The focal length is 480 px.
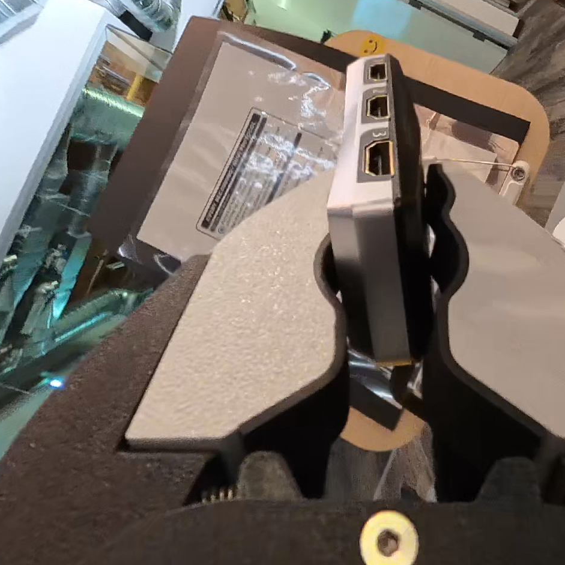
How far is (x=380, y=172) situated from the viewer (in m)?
0.092

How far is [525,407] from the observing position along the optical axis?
0.064 metres

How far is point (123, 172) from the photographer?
0.611 m

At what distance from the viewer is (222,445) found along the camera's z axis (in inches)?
2.74

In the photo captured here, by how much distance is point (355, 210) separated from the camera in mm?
85

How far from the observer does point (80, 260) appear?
4.791 m

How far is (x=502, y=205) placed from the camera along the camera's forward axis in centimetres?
10.0

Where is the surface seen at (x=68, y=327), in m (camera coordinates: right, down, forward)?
(-1.924, 0.343, 5.384)

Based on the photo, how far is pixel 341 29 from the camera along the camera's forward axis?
4550 millimetres

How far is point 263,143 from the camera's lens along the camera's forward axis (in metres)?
0.455

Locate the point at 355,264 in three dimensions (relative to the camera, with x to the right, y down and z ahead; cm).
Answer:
(1.4, -0.4, 9.0)

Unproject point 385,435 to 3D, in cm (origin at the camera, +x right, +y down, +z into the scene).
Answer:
(9.2, 12.5, 42.3)
